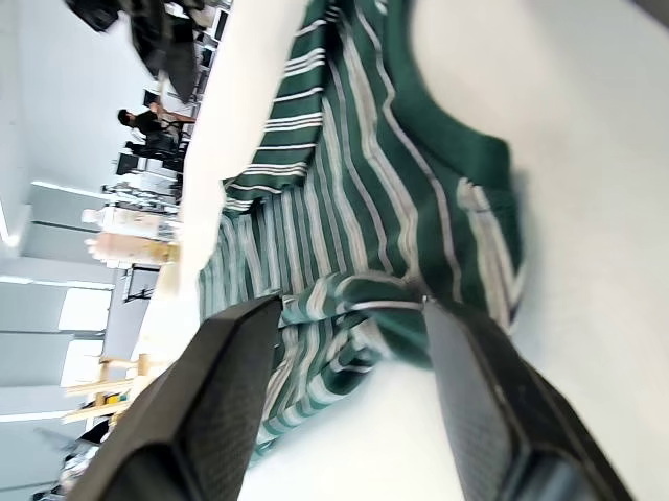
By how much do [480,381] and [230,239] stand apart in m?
0.370

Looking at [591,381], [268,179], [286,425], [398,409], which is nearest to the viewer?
[591,381]

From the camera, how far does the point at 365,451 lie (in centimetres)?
16.8

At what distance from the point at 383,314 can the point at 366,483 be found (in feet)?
0.320

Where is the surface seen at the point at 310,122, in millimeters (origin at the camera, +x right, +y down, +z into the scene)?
(-26, -124, 261)

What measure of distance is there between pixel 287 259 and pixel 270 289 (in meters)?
0.036

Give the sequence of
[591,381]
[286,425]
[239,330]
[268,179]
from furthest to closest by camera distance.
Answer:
[268,179] > [286,425] > [591,381] > [239,330]

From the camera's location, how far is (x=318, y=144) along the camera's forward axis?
0.826 feet

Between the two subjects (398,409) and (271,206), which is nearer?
(398,409)

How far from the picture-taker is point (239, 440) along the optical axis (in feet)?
0.228

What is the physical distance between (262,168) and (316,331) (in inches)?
7.53

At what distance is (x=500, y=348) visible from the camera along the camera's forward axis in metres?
0.064

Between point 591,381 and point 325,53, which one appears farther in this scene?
point 325,53

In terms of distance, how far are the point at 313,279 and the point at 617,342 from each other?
0.167 metres

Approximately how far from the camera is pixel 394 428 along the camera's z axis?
15.4 centimetres

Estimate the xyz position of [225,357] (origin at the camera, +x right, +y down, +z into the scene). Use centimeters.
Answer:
(-2.4, 1.7, 6.4)

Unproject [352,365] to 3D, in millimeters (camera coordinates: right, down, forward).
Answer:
(5, 49, 165)

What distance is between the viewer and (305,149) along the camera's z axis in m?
0.261

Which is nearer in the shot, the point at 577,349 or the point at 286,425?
the point at 577,349

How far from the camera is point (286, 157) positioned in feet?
0.927

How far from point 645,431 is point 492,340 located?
0.067 metres

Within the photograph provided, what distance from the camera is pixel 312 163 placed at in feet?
0.839

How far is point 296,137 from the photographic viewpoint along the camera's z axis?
10.78 inches
